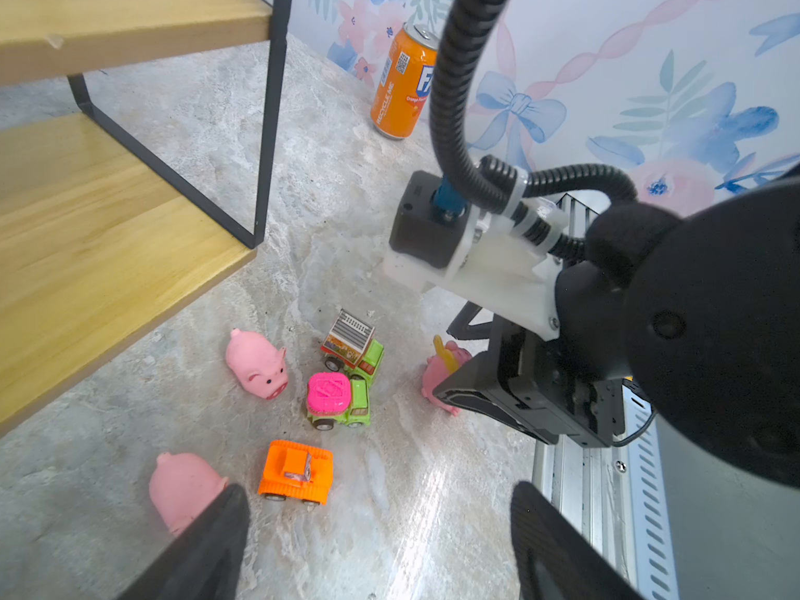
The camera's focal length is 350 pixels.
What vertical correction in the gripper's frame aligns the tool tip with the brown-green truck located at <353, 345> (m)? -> down by 0.053 meters
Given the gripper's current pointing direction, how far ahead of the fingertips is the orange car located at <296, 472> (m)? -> approx. 0.076 meters
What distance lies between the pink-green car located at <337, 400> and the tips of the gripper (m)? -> approx. 0.139 meters
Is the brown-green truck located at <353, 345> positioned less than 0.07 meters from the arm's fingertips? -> no
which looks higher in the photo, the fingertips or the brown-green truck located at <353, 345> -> the brown-green truck located at <353, 345>
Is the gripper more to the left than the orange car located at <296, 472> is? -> no
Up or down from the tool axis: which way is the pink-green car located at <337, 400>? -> down
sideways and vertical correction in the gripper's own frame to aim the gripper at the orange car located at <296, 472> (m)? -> left by 0.046 meters; down by 0.084 meters
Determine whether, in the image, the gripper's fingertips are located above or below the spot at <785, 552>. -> above
